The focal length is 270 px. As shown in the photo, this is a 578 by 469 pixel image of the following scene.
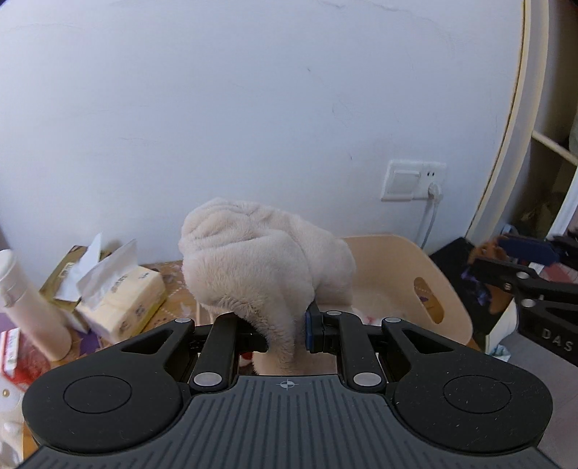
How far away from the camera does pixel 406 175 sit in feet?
1.648

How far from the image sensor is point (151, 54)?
0.263 metres

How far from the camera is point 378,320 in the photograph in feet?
1.243

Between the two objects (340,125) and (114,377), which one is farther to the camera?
(340,125)

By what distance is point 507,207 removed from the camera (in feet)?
2.139

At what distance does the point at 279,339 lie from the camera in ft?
0.358

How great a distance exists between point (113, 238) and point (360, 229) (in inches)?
19.07

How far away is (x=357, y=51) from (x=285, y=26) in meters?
0.118

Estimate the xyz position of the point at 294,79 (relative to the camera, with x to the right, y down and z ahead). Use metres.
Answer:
(0.009, -0.223, 0.344)

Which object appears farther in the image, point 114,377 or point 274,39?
point 274,39

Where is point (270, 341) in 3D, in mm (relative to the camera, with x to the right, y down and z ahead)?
(-8, 45, 107)

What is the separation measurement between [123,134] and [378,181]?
44.8 centimetres

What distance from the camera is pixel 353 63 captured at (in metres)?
0.347

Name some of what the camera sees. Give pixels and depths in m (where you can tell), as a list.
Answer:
- beige basket [405, 260]: 0.375 m
- white bottle [31, 303]
- wall socket [412, 180]: 0.514 m
- beige plush toy [260, 260]: 0.112 m

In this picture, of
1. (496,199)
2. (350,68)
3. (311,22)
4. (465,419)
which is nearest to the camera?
(465,419)

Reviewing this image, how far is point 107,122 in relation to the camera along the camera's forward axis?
11.62 inches

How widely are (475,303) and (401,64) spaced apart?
1.709ft

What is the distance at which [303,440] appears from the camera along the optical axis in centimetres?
4.2
